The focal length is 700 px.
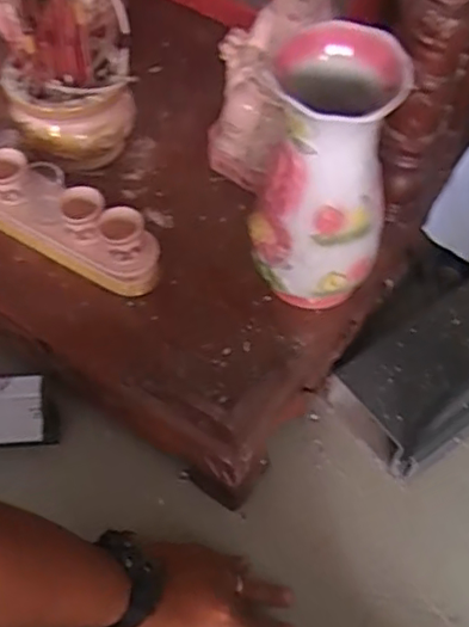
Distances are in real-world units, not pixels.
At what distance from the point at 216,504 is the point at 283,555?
8.3cm

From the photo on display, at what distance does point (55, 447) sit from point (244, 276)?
0.865 feet

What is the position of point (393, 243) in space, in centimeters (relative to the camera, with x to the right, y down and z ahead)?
(16.8, -7.4, 73.7)

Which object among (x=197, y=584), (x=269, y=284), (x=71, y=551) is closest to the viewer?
(x=71, y=551)

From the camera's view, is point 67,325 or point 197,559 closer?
point 197,559

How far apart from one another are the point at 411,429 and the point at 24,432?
0.369 meters

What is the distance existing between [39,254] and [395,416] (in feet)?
1.265

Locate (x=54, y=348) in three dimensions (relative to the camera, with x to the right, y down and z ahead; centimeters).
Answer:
(-17.1, 3.3, 67.2)

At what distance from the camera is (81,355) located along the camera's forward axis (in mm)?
668

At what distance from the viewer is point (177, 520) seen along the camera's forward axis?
68.8 cm

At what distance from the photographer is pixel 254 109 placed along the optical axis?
729 millimetres

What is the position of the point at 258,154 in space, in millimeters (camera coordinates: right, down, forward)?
(25, -165, 737)

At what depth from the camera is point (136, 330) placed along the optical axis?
26.23 inches

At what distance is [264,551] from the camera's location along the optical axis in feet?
2.166

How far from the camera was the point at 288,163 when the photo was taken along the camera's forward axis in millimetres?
550

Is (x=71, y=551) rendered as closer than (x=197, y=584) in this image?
Yes

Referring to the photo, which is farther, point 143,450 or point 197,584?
point 143,450

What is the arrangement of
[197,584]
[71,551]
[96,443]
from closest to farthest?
[71,551] → [197,584] → [96,443]

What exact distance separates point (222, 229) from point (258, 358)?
0.176 m

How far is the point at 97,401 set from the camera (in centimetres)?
70.3

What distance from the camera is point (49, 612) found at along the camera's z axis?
0.434 m

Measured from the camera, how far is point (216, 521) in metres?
0.681

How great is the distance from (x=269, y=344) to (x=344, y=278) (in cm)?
8.9
